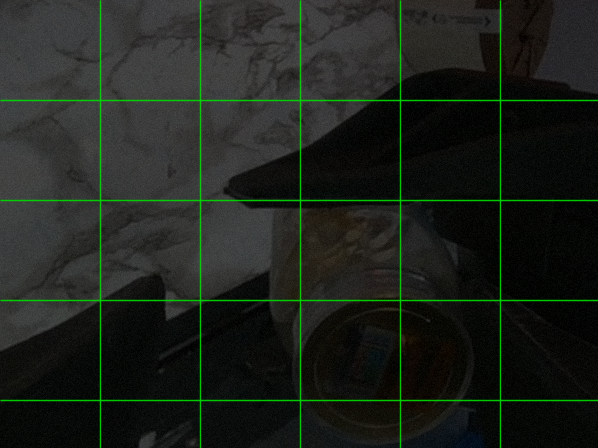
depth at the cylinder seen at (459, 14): 20.9 inches.
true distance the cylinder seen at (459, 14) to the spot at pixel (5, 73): 14.6 inches.
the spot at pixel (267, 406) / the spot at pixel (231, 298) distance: 4.8 inches.
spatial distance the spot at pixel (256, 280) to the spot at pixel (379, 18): 10.4 inches.
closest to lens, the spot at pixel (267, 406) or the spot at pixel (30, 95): The spot at pixel (30, 95).
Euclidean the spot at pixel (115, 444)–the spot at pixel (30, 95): 11.1 inches.
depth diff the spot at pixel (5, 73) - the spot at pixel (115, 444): 8.6 inches.
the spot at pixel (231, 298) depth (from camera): 19.8 inches.
